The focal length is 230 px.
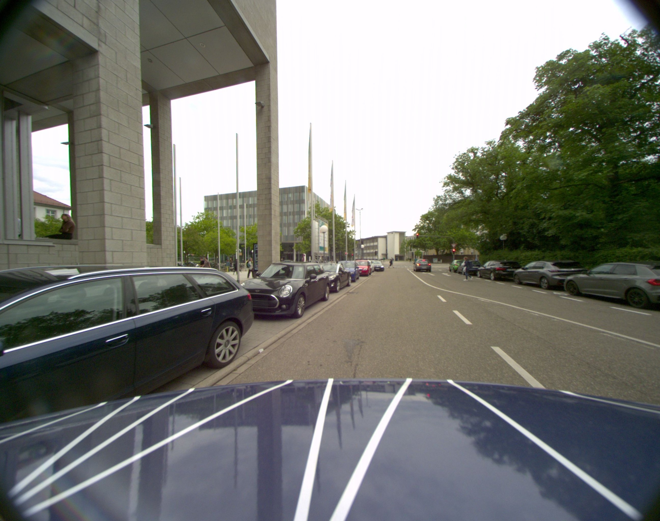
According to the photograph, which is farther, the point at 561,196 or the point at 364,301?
the point at 561,196

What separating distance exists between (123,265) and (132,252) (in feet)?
0.90

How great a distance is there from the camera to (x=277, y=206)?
9360mm

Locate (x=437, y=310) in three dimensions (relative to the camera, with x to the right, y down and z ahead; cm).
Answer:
(343, 153, 752)

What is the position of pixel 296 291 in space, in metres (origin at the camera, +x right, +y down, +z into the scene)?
(-0.89, 0.73, 5.96)

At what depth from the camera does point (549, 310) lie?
7.37 meters

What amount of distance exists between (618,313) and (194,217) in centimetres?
5878

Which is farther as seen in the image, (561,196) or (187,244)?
(187,244)

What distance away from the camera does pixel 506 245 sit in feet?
82.5

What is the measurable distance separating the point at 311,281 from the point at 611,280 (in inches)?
399

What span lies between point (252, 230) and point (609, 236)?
1846 inches

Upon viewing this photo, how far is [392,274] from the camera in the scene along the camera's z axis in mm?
24955

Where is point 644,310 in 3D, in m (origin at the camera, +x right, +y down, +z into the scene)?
(9.32, 1.42, 6.90)

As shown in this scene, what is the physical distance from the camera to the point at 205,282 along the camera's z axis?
10.8ft

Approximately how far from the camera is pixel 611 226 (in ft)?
38.5

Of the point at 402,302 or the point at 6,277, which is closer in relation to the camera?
the point at 6,277

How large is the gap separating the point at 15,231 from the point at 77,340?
5304 millimetres

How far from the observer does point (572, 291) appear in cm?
952

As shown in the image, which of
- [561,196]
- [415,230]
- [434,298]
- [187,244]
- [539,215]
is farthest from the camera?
[415,230]

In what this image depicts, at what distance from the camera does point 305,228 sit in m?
42.9

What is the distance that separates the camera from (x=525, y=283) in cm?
1325

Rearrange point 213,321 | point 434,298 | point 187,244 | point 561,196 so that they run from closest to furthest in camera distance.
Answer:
point 213,321 → point 434,298 → point 561,196 → point 187,244

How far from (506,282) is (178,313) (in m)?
19.6
